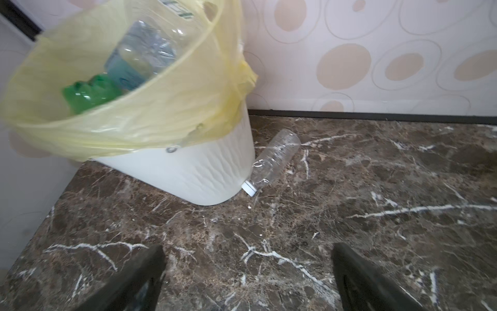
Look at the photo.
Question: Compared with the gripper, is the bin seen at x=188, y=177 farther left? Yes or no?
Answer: yes

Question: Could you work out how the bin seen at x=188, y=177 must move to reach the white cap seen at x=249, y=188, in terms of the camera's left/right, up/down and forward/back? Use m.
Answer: right 0.090 m, down 0.035 m, forward 0.109 m

